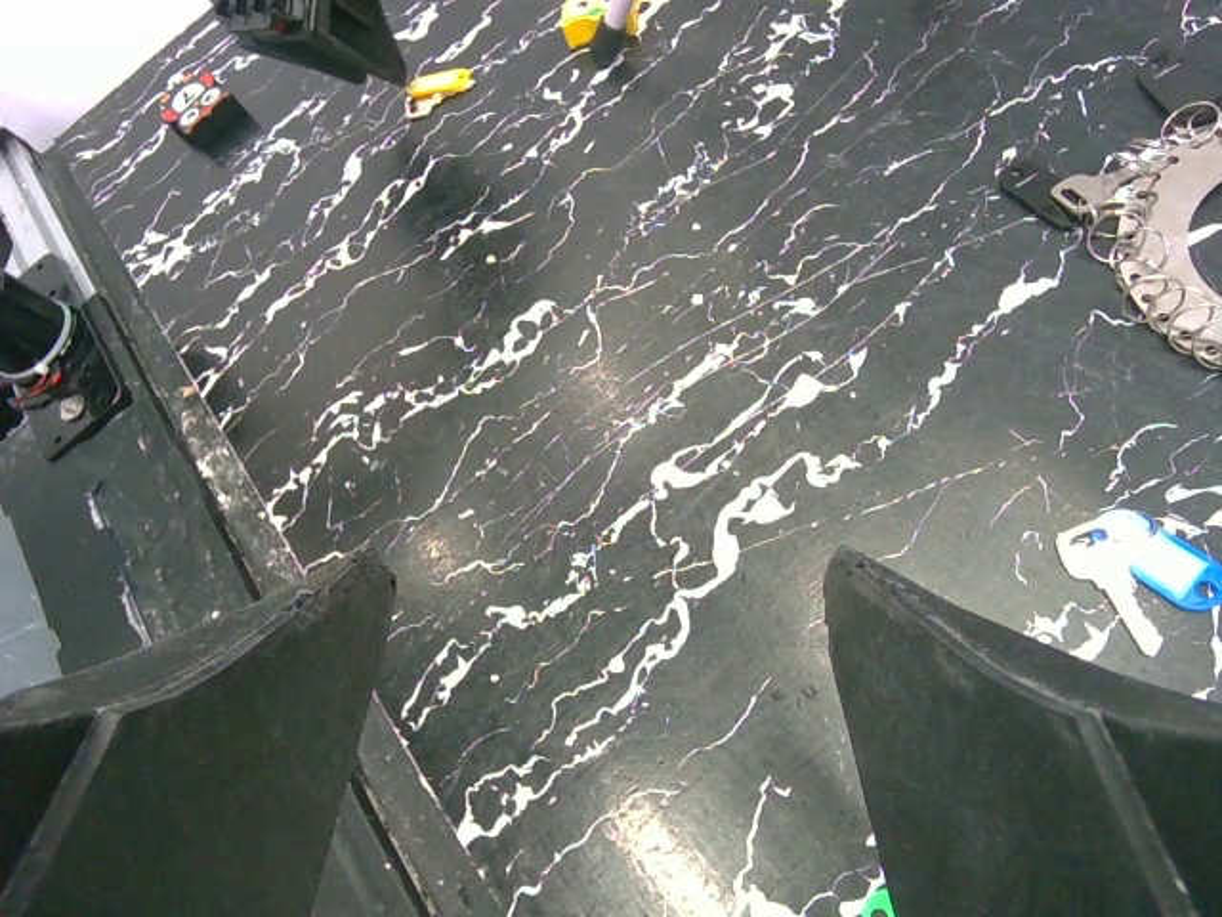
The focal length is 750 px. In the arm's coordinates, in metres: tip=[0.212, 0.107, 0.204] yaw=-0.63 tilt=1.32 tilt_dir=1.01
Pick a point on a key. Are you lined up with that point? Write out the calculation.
Key: pixel (1096, 562)
Where the gripper would land, going straight down: (737, 701)
Gap right in the image: about 0.147 m
Gap up in the image: about 0.045 m
Image right, in the arm's axes = (cos(yaw), sin(yaw)) = (cos(-0.63), sin(-0.63)) = (0.808, -0.589)
Image up, in the arm's axes = (-sin(yaw), cos(yaw)) = (0.589, 0.808)
Move = gap right * image right + gap up * image up = 0.147 * (0.808, -0.589) + 0.045 * (0.589, 0.808) = (0.145, -0.050) m
New position = tip + move = (0.212, 0.107) + (0.145, -0.050) = (0.357, 0.057) m
Distance to move = sqrt(0.145^2 + (-0.050)^2) = 0.153 m
Lined up (within 0.02 m)? 0.153 >= 0.02, so no
